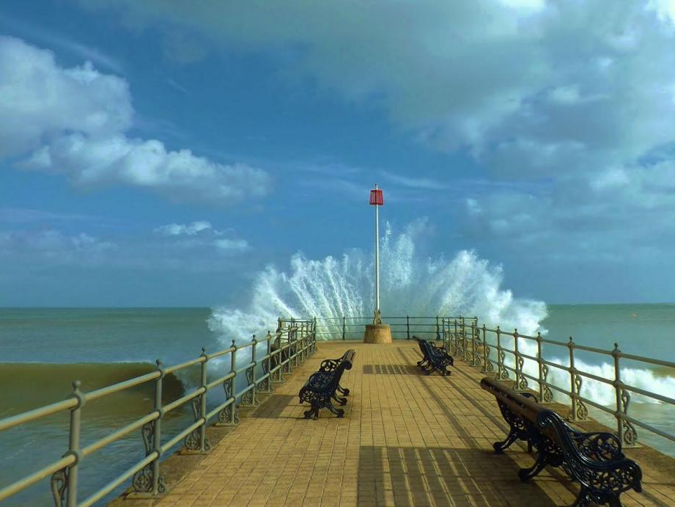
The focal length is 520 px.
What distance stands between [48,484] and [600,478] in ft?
28.3

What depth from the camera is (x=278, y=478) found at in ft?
16.0

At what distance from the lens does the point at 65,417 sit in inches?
564

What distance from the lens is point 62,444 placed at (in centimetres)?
1168

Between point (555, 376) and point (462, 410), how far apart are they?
1657 cm

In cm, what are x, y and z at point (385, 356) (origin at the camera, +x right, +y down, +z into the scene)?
(159, 343, 1712)

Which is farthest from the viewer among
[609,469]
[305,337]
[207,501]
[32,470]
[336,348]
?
[336,348]

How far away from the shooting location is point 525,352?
87.7ft

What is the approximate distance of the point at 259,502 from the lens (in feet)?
14.0

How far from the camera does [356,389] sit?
33.6ft

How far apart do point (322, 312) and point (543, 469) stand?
2909cm

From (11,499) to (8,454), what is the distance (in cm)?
294

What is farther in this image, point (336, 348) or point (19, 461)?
point (336, 348)

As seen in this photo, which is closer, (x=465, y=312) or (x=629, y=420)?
(x=629, y=420)

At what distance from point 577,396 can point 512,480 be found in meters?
2.74

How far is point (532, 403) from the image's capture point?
4.48m

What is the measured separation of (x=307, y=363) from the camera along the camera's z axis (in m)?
14.9

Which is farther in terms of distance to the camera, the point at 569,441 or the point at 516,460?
the point at 516,460

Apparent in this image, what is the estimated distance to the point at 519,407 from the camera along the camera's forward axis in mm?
4625

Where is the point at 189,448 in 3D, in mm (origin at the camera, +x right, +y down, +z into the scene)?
(-1611, 2140, 5797)

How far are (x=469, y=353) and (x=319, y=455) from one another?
11047mm

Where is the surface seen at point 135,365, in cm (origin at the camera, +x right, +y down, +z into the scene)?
(-1096, 612, 2909)

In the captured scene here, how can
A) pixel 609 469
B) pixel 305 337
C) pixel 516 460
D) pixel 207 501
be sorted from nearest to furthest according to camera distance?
pixel 609 469
pixel 207 501
pixel 516 460
pixel 305 337
